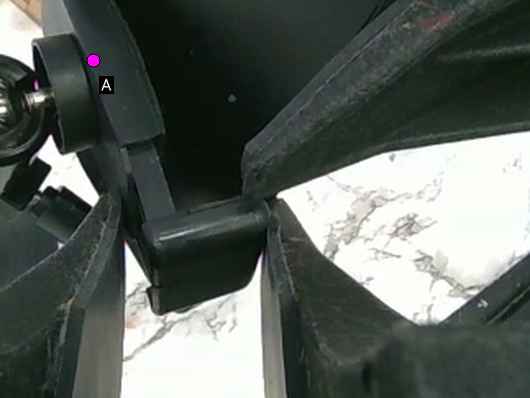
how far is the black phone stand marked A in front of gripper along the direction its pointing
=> approximately 0.019 m
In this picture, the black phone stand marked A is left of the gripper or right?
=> left
